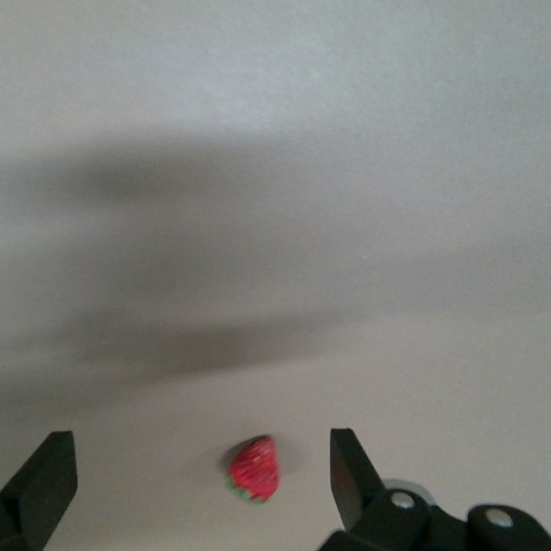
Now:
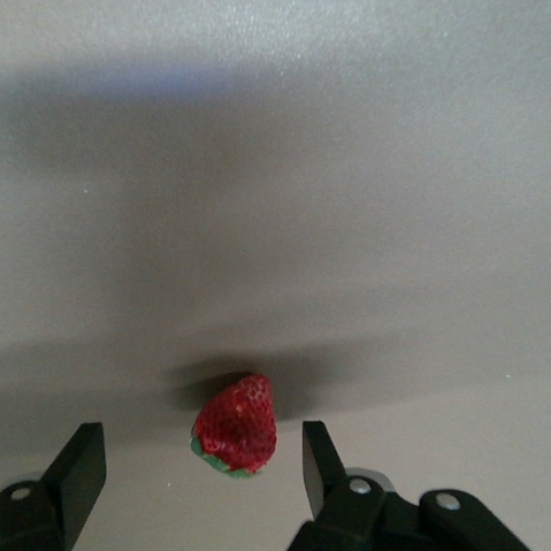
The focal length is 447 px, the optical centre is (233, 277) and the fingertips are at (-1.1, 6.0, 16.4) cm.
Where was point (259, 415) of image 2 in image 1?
[269, 463]
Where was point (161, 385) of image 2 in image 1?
[199, 452]
